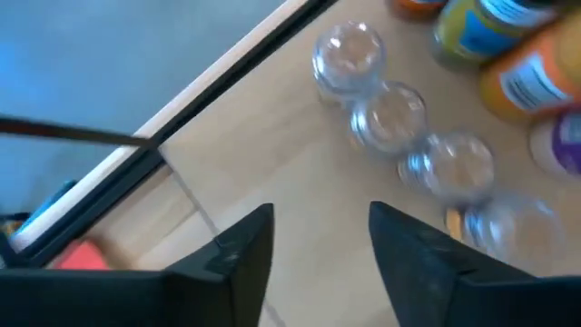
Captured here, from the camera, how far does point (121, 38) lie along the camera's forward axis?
0.809 m

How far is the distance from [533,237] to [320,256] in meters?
0.125

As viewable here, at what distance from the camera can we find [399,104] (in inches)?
6.38

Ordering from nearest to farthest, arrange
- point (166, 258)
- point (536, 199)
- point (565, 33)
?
point (565, 33)
point (536, 199)
point (166, 258)

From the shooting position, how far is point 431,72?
201 mm

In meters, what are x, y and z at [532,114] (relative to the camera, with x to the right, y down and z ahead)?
(0.143, -0.030, 0.173)

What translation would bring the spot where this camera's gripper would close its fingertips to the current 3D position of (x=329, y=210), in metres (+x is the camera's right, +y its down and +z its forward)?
(0.017, 0.013, 0.102)

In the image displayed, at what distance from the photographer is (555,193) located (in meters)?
0.191

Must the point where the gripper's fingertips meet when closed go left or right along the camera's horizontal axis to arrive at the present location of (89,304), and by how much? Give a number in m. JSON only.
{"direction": "left", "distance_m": 0.035}

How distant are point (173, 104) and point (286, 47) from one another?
0.103 metres

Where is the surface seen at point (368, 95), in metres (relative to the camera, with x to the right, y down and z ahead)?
(0.043, -0.040, 0.167)

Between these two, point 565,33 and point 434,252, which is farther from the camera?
point 565,33

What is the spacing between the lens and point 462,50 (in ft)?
0.578

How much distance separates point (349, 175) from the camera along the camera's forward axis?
0.210 meters

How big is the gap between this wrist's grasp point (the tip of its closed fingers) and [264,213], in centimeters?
2.5

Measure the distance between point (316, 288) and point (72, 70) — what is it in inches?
37.70

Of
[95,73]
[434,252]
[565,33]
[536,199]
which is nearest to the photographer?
[434,252]

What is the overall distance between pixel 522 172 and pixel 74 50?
1051 millimetres

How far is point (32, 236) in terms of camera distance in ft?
0.918

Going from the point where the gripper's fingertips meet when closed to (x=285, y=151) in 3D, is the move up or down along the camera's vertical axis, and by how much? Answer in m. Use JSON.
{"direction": "up", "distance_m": 0.030}

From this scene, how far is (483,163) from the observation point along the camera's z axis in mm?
153

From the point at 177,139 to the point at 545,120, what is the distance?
0.250m

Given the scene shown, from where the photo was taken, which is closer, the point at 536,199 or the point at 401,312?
the point at 401,312

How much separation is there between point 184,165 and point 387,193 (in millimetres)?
153

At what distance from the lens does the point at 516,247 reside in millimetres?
146

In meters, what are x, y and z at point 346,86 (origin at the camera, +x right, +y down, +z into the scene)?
(0.030, -0.044, 0.165)

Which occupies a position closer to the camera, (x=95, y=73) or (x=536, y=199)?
(x=536, y=199)
